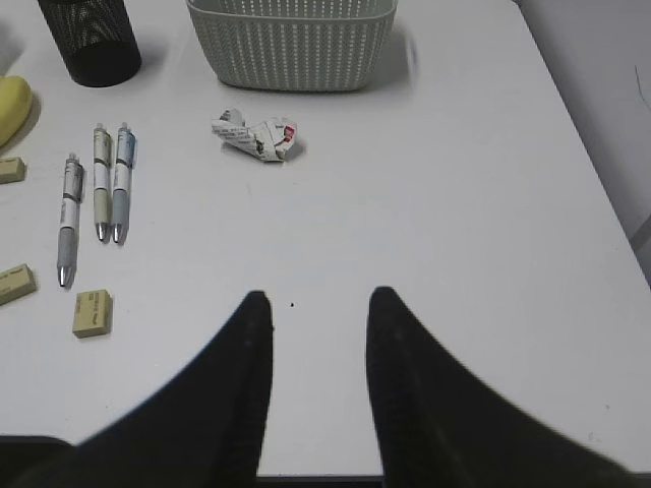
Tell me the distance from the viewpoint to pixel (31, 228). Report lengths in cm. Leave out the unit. 40.2
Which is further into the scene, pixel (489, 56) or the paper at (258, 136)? pixel (489, 56)
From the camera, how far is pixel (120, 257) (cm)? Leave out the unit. 38.7
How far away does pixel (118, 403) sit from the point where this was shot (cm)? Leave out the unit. 32.1
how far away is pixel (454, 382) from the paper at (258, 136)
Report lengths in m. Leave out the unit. 0.384
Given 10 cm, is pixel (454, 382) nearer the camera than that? Yes
